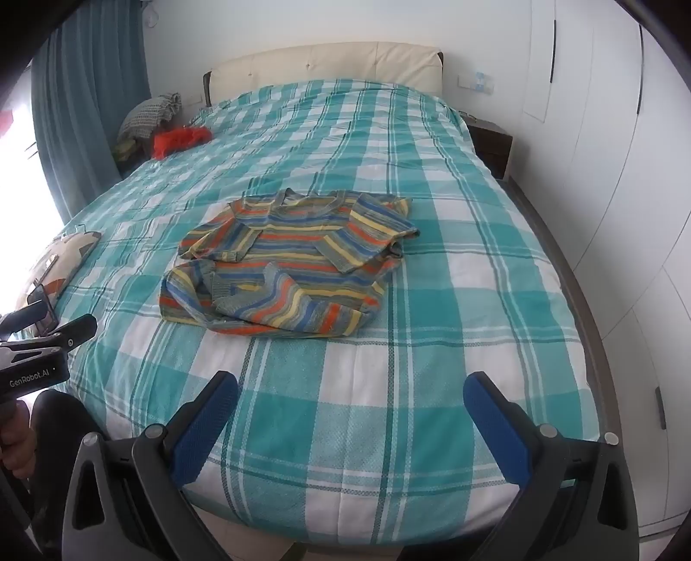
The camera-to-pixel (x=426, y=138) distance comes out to 85 centimetres.
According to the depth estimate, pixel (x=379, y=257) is 39 centimetres from the camera.
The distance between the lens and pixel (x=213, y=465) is 21 centimetres.
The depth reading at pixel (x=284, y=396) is 27 centimetres.
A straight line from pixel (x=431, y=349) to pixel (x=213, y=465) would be 28 centimetres long.
